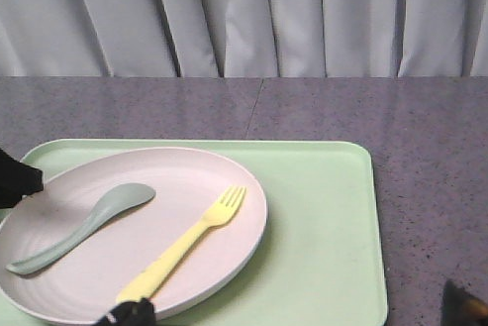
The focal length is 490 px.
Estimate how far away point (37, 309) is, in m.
0.359
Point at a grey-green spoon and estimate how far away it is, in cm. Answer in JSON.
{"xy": [120, 199], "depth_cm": 46.0}
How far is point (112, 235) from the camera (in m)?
0.444
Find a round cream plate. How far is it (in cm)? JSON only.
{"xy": [71, 293], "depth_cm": 39.0}
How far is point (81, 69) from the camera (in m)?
0.752
